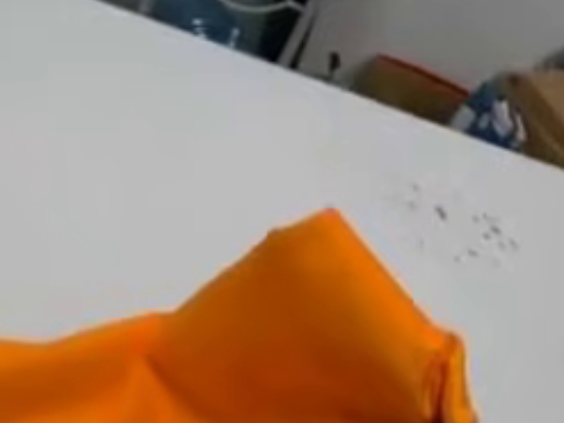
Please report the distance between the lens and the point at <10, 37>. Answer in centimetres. It's 47.3 centimetres away.
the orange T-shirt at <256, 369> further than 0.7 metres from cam no
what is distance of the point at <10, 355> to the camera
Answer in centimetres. It's about 28.4 centimetres away.
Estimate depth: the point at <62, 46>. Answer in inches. 19.4 inches from the camera.
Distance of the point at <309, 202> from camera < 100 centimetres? yes
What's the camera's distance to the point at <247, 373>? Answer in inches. It's 10.9 inches away.
